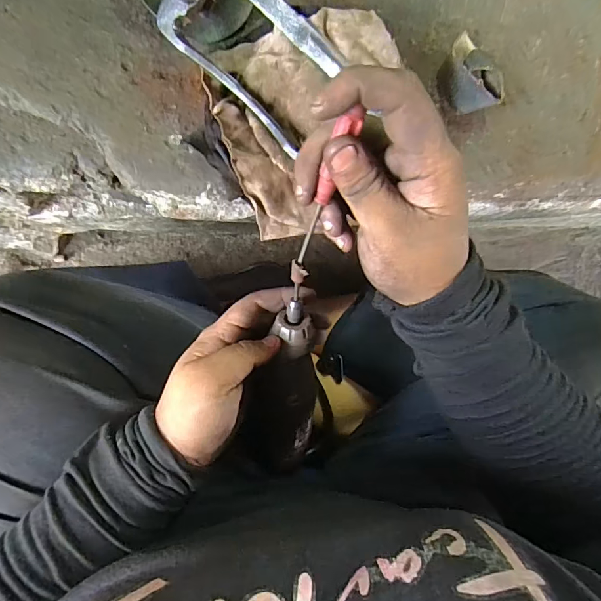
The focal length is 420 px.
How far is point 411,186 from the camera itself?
190 mm

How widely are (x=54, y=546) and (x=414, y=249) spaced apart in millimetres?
245

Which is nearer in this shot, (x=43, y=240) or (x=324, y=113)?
(x=324, y=113)

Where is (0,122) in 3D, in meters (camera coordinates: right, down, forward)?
(-0.217, -0.129, 0.302)

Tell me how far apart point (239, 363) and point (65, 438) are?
0.389 ft

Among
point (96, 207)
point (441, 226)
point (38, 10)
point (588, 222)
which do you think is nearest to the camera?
point (441, 226)

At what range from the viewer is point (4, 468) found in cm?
25.5

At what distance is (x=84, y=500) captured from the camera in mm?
238

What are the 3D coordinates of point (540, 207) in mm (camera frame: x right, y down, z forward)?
(228, -88, 398)

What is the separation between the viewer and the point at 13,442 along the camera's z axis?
0.255 m

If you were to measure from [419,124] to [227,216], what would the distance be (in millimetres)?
212

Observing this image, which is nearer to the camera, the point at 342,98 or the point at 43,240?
the point at 342,98

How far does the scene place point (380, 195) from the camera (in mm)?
188

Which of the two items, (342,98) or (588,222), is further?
(588,222)

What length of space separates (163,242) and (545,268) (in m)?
0.549

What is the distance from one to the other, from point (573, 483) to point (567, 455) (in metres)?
0.017

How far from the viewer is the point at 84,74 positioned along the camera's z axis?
0.303 m

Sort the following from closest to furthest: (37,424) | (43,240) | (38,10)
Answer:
(37,424) → (38,10) → (43,240)

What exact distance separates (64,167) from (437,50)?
1.034ft

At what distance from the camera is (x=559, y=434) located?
0.236 m

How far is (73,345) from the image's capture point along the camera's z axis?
0.917 ft

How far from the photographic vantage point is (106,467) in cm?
24.4

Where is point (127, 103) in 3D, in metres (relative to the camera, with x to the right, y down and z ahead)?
(-0.127, -0.145, 0.307)
